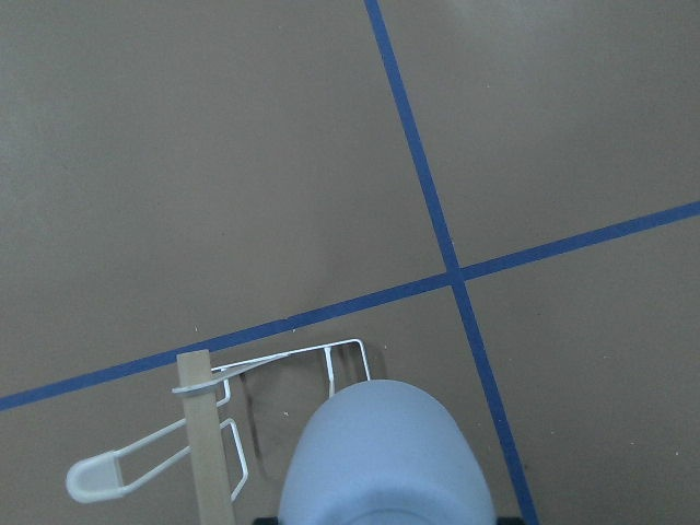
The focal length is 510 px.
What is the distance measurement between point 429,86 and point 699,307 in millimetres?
259

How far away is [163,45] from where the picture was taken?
42.4 centimetres

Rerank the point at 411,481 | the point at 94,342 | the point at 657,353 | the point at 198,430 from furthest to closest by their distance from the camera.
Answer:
the point at 94,342 > the point at 657,353 > the point at 198,430 > the point at 411,481

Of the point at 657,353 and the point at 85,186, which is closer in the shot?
the point at 657,353

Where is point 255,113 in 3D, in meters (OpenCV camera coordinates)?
(-0.077, -0.123, 0.411)

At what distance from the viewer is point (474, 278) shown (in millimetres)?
382

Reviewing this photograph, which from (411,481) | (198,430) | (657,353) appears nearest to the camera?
(411,481)

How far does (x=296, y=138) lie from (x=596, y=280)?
25.3 cm

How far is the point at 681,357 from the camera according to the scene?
36.4cm

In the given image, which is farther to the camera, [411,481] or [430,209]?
[430,209]

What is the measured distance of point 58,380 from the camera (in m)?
0.403

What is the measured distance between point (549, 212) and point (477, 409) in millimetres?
157

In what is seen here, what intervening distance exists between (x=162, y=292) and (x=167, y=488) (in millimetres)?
150

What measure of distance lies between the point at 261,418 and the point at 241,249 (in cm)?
13.0

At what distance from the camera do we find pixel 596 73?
39.0 centimetres

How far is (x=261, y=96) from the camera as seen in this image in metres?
0.412

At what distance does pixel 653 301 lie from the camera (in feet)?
1.213

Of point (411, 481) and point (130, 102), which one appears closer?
point (411, 481)

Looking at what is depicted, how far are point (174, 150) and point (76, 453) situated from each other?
0.252 m

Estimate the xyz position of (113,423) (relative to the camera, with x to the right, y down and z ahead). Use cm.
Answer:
(-18.5, 12.4, 39.5)

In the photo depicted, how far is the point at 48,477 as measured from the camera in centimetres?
39.6

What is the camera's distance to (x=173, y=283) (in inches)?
15.85

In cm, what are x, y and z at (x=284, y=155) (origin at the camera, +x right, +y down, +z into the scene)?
(-5.2, -8.7, 40.5)
